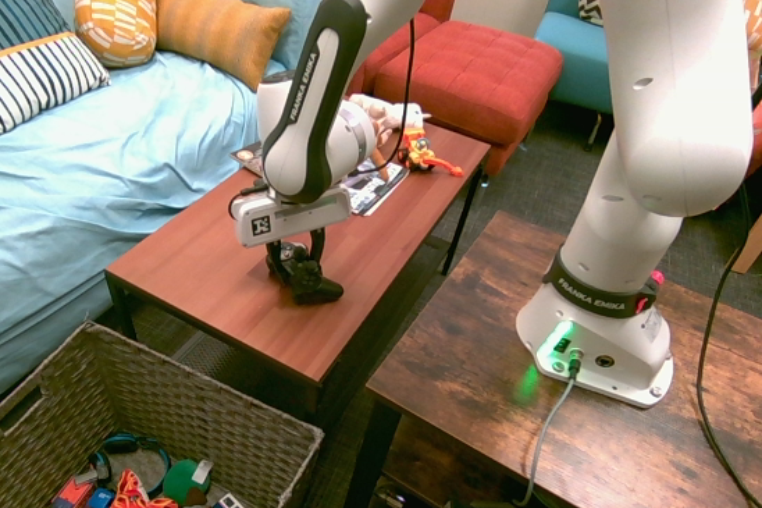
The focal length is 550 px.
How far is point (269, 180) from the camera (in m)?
0.832
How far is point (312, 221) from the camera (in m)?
0.907
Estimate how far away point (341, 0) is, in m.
0.576
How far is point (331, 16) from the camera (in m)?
0.586
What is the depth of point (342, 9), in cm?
57.8
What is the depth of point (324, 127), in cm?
64.7
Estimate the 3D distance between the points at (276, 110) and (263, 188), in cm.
13.1
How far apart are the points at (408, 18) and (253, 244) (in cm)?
40.5
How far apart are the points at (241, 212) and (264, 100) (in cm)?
17.2
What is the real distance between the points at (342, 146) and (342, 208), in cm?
22.1
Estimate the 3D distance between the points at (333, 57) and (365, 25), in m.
0.048
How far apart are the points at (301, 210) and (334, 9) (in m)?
0.348
